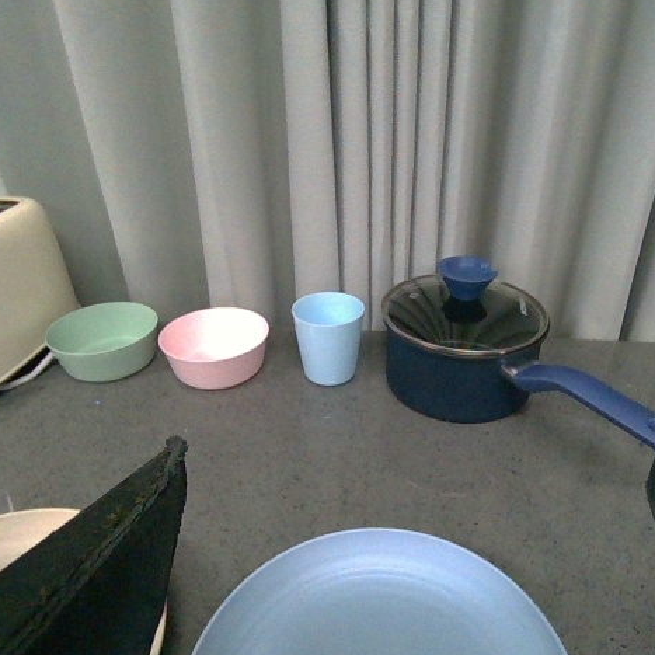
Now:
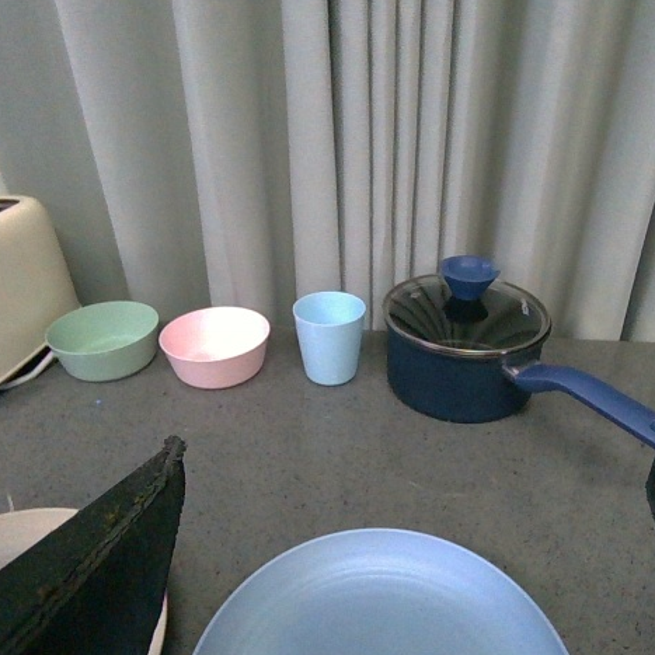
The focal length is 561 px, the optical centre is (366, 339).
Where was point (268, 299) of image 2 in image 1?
[267, 300]
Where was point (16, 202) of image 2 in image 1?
[15, 203]
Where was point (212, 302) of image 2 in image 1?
[211, 302]
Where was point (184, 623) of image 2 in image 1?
[183, 622]
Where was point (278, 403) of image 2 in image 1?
[277, 403]
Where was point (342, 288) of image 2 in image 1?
[341, 288]
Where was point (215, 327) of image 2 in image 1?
[214, 328]
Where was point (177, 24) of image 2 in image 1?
[176, 25]
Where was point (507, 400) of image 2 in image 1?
[505, 400]
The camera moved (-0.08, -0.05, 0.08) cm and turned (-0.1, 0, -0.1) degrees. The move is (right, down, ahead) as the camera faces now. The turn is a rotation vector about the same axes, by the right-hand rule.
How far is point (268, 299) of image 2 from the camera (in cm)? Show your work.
In image 1: (267, 300)
Lens distortion: small
Corrected for the turn = (267, 300) rotated by (0.1, 0, 0.1) degrees = (267, 299)
Parallax in x = 267 - 268 = -1 px, too small to triangulate
Estimated depth: about 71.4 cm
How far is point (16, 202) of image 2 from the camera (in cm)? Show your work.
In image 1: (15, 203)
Lens distortion: small
Corrected for the turn = (15, 203) rotated by (0.1, 0, 0.1) degrees = (15, 201)
Parallax in x = 15 - 16 = -1 px, too small to triangulate
Estimated depth: about 61.4 cm
